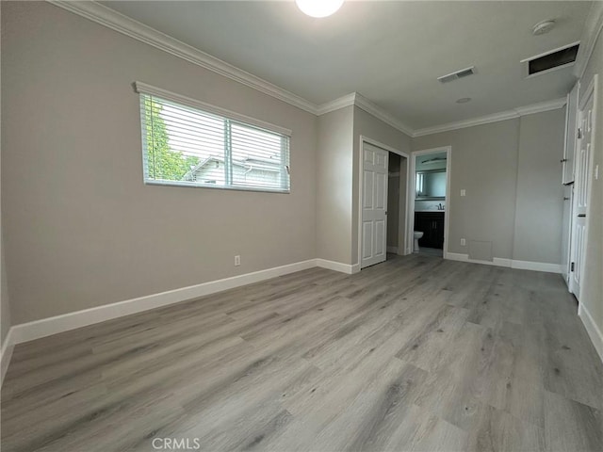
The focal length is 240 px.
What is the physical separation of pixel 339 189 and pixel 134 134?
2.59m

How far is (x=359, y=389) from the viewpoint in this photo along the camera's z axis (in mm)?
1280

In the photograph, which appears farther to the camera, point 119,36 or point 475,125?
point 475,125

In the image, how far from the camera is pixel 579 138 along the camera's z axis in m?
2.59

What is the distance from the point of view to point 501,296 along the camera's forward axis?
264 centimetres

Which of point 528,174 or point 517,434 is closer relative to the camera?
point 517,434

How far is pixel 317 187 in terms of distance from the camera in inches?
155

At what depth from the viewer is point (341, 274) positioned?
3.53 m

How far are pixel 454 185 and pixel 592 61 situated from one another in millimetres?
2492

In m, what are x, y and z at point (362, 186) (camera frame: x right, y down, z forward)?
(0.95, -0.61, 3.71)

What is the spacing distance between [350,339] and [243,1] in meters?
2.73

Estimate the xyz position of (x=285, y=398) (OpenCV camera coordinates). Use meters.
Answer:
(-0.08, 0.88, 1.22)

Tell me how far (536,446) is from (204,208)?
111 inches

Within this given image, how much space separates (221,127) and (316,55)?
4.20ft

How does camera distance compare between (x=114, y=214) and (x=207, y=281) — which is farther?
(x=207, y=281)

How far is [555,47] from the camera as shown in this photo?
2344mm

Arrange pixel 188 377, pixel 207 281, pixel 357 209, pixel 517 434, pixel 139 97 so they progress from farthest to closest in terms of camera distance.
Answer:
pixel 357 209
pixel 207 281
pixel 139 97
pixel 188 377
pixel 517 434

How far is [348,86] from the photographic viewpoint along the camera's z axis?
124 inches

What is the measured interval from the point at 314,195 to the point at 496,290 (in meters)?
2.68

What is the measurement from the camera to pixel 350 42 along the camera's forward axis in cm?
233

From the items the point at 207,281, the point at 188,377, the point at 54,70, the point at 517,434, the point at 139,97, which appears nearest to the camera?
the point at 517,434

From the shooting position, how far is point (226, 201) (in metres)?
2.81

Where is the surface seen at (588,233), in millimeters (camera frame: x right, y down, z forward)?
(2440, 60, 2031)
